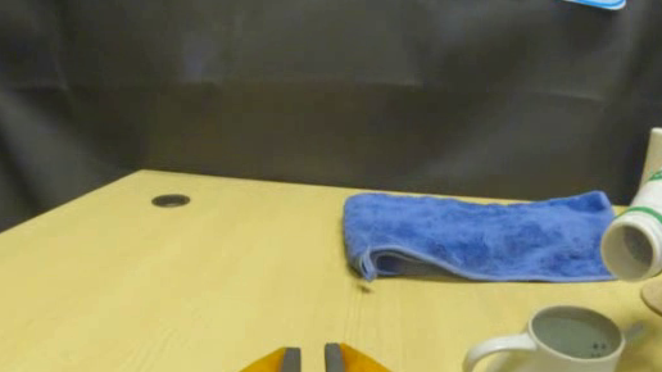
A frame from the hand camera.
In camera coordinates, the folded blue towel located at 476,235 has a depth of 38.5 centimeters.
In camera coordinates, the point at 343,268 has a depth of 37.2 centimeters.
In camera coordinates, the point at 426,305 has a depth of 30.8 centimeters.
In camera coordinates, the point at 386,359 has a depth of 23.8 centimeters.
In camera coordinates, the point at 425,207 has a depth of 46.0 centimeters.
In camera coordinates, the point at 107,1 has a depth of 56.0 centimeters.
